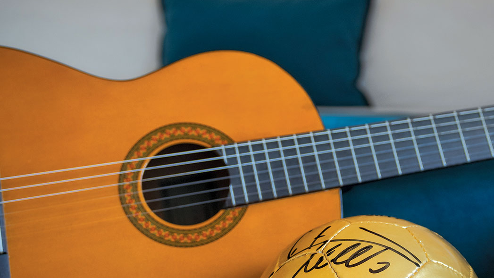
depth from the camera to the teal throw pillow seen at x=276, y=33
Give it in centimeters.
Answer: 125.7 centimeters
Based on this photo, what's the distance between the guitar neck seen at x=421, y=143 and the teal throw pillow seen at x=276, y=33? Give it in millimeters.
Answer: 524 millimeters
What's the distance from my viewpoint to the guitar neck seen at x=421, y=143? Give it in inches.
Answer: 32.0 inches
